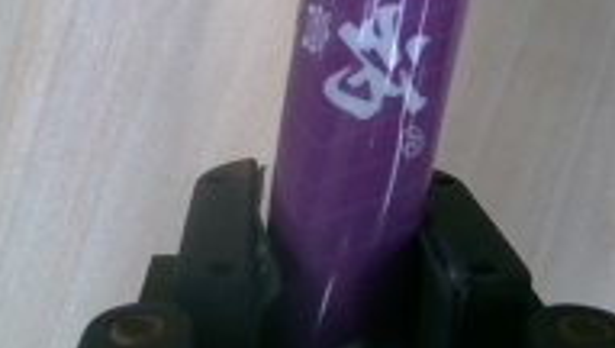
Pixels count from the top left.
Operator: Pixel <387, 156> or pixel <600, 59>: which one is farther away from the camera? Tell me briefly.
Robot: Pixel <600, 59> is further.
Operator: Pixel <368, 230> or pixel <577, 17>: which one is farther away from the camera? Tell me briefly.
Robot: Pixel <577, 17> is further.
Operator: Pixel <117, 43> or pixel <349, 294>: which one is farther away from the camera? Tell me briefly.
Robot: Pixel <117, 43> is further.
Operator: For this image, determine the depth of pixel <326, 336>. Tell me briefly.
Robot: It's about 0.084 meters away.
